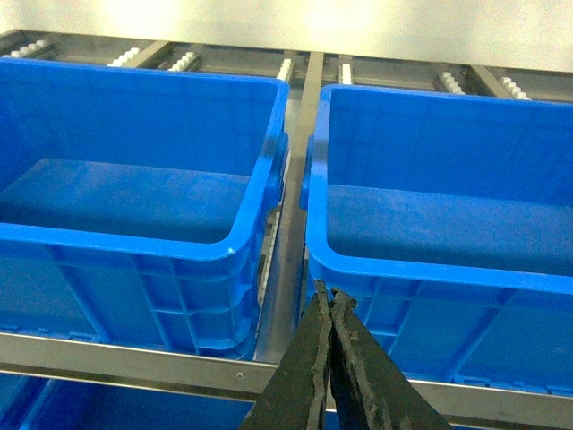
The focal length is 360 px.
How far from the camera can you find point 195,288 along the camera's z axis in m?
0.273

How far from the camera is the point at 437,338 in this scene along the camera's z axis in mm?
284

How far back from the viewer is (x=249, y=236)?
25.5 cm

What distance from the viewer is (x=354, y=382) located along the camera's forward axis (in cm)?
7.1

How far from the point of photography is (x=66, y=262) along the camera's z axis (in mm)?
264

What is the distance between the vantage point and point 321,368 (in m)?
0.071

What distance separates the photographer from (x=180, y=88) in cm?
48.4

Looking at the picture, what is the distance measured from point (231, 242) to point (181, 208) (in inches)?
11.59

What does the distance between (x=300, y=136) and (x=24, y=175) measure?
0.447 m

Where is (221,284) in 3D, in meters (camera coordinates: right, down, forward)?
(-0.052, 0.046, 0.270)

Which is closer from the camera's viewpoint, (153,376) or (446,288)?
(446,288)

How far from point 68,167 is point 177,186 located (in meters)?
0.188

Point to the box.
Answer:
[135,233]

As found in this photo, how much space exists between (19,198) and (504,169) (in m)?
0.707

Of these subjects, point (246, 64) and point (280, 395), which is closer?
point (280, 395)

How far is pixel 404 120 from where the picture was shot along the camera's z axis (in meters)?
0.483

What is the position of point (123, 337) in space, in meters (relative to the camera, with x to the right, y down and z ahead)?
(-0.157, 0.108, 0.337)

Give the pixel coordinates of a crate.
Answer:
(448, 260)

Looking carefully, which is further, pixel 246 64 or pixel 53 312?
pixel 246 64
